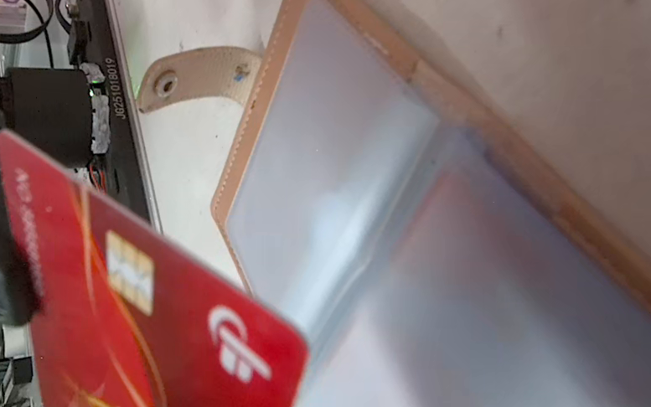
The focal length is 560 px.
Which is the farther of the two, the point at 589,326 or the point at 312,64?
the point at 312,64

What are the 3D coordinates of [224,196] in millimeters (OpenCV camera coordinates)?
(-41, -3, 220)

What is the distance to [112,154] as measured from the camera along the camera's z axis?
0.336m

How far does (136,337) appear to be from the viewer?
0.277 feet

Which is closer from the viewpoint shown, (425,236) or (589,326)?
(589,326)

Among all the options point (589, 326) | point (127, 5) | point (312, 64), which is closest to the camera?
point (589, 326)

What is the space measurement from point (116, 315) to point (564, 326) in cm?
7.7

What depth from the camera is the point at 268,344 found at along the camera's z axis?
0.226ft

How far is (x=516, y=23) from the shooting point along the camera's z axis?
0.123 metres

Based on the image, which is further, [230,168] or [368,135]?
[230,168]

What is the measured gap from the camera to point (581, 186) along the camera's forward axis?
117mm

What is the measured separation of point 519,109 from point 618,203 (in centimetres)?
2.5

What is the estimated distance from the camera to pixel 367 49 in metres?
0.149

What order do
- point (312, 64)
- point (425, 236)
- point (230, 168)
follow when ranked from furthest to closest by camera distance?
point (230, 168) → point (312, 64) → point (425, 236)

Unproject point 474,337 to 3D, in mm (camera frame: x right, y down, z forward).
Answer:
(28, 25, 128)

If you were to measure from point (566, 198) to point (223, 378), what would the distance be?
0.244 feet

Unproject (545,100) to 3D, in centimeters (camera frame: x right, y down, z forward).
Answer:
(4.1, -1.9, 12.0)

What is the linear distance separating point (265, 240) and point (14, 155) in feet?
0.403

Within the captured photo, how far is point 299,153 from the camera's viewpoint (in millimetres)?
177

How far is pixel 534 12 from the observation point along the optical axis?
0.395 feet

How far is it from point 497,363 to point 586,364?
0.058 feet

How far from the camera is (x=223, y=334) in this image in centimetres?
7.3

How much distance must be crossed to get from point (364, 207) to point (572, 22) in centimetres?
6.2
